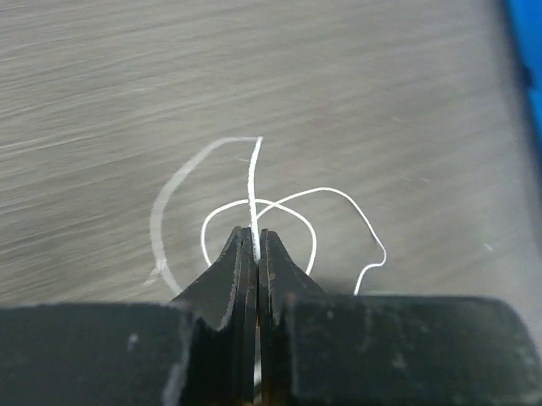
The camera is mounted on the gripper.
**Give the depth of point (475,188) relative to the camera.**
The depth is 386 millimeters.

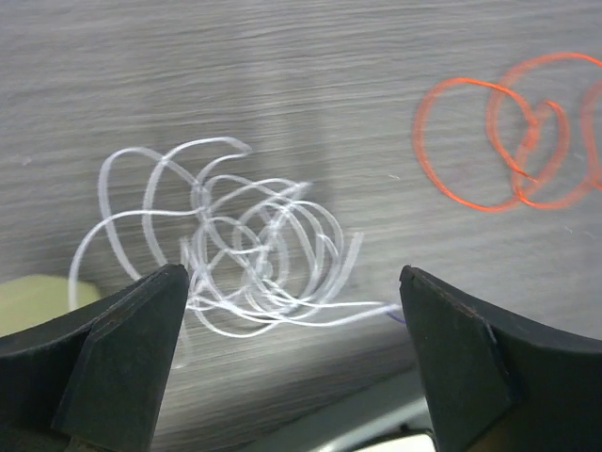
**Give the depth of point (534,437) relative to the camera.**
The depth is 70 millimeters.

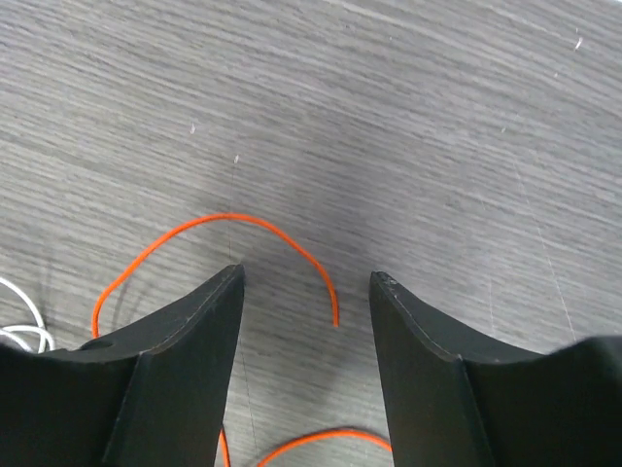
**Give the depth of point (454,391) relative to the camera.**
The depth is 63 millimeters.

